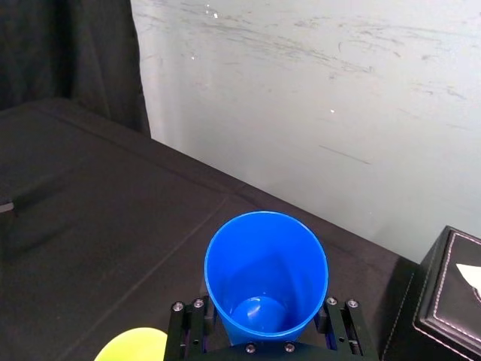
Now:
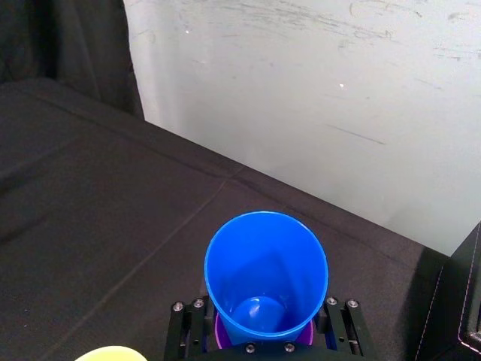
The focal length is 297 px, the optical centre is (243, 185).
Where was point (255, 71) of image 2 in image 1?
[254, 95]
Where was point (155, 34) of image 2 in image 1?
[163, 58]
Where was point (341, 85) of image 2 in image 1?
[332, 111]
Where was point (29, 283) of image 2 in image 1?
[58, 283]
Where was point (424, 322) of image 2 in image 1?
[396, 319]
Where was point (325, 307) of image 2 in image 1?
on the gripper
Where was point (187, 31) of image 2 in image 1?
[193, 58]
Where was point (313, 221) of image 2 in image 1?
hidden
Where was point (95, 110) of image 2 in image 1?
[108, 129]
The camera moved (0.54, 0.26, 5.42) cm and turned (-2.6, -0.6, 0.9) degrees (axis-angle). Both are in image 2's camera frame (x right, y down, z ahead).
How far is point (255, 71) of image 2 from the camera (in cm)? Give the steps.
Same point in image 1: (254, 95)
Lens distortion: small
Corrected for the turn = (254, 95) rotated by (2.6, 0.6, -0.9) degrees = (256, 80)
Disparity in y = 80 - 71 = 9 px, too small to triangulate
Estimated depth ~ 65.6 cm
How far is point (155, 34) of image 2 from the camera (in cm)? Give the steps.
Same point in image 1: (163, 58)
Lens distortion: small
Corrected for the turn = (163, 58) rotated by (2.6, 0.6, -0.9) degrees = (163, 43)
Disparity in y = 43 - 34 = 9 px, too small to triangulate
Estimated depth ~ 78.4 cm
